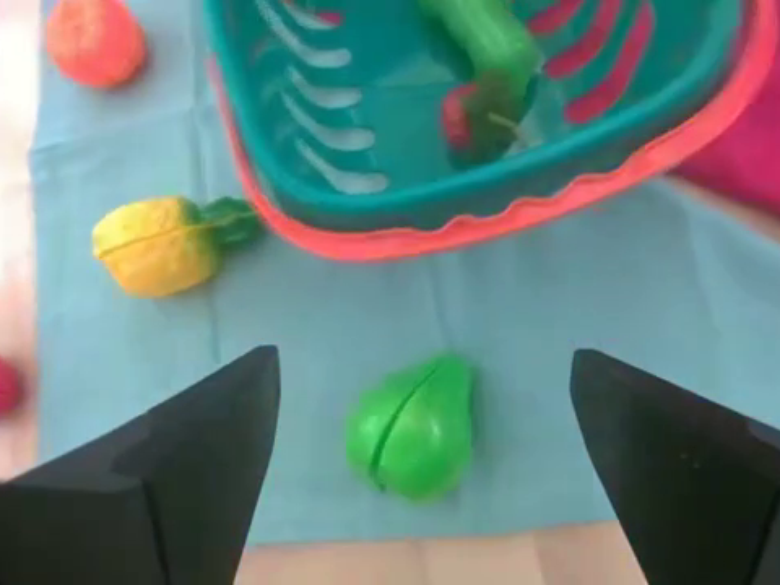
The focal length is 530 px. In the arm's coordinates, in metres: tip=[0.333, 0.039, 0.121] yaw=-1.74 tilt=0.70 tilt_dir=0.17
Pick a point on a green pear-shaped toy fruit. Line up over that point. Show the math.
Green pear-shaped toy fruit: pixel (408, 429)
Going straight down, the gripper lands at: (487, 415)
Error right in the picture ≈ -0.026 m
Error up in the picture ≈ -0.007 m
Picture right, in the arm's axes = (cos(yaw), sin(yaw)) = (cos(-1.74), sin(-1.74)) = (-0.168, -0.986)
Picture up, in the arm's axes = (-sin(yaw), cos(yaw)) = (0.986, -0.168)
Move = error right × picture right + error up × picture up = -0.026 × (-0.168, -0.986) + (-0.007) × (0.986, -0.168) = (-0.003, 0.027) m
New position = tip + move = (0.333, 0.039) + (-0.003, 0.027) = (0.330, 0.066) m
Length of the move = √((-0.003)² + 0.027²) = 0.027 m
Already lined up (within 0.02 m)? 0.027 ≥ 0.02, so no
